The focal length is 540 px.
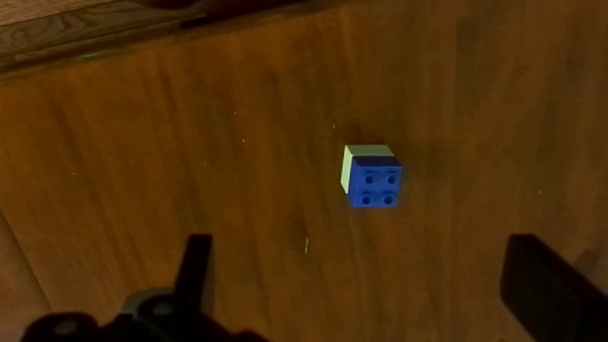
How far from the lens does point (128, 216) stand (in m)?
0.413

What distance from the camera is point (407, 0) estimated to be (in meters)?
0.375

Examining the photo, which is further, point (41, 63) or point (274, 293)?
point (274, 293)

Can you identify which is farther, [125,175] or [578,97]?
[578,97]

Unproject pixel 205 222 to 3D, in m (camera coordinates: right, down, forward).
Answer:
(-0.079, 0.041, 0.427)

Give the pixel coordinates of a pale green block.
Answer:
(368, 152)

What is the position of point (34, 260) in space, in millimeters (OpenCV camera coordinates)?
(-216, 72, 414)

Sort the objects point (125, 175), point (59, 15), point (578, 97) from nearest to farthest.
point (125, 175), point (578, 97), point (59, 15)

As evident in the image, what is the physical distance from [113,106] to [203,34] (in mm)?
82

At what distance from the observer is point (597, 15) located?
0.406 metres

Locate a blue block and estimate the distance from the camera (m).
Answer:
[373,186], 0.387 m

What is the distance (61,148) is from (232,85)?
5.23 inches

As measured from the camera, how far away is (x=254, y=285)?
18.29 inches

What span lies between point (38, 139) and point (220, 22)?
15.4cm

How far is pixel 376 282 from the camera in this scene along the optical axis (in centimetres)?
48.3

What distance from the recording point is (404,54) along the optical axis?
0.391 metres

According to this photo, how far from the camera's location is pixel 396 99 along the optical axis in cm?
40.5

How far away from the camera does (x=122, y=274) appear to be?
43.6 cm

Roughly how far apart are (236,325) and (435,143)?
235 mm
